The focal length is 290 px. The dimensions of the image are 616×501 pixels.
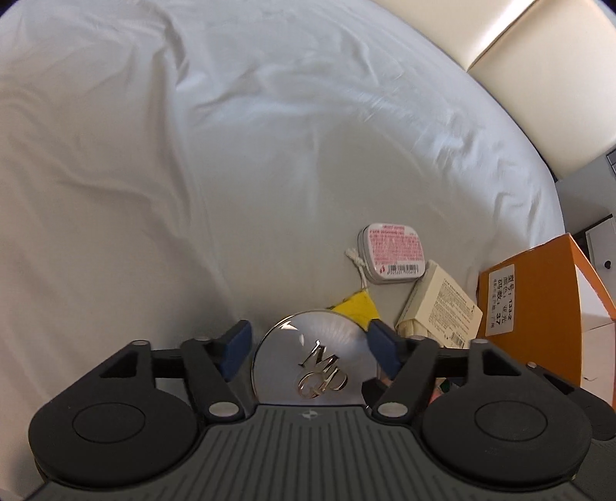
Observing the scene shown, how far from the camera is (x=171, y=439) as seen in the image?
0.154 feet

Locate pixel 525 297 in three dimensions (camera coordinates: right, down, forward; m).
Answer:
(0.196, 0.037, 0.204)

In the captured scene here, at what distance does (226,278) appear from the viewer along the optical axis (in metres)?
0.182

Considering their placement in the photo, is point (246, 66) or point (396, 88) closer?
point (246, 66)

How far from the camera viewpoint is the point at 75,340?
0.128 metres

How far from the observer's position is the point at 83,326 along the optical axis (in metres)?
0.133

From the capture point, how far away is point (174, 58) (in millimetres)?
237

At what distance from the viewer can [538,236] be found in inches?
15.56

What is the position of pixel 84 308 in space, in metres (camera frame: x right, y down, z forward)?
(-0.142, 0.033, 0.137)

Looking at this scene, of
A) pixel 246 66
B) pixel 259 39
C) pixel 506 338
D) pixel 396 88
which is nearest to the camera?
pixel 506 338

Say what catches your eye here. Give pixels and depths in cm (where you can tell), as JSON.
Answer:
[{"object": "white cord", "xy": [355, 258]}, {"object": "white bed sheet", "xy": [192, 173], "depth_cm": 19.8}, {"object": "pink label", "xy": [392, 258], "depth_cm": 22.1}, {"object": "orange shoebox", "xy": [539, 308], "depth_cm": 18.4}]

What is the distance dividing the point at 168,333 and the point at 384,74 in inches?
17.75

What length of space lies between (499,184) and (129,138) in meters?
0.506

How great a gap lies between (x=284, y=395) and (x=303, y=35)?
0.462m

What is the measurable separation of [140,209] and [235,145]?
0.096 metres

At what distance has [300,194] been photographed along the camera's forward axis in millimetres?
228

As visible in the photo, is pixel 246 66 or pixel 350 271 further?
pixel 246 66

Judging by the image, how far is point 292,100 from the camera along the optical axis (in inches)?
10.63
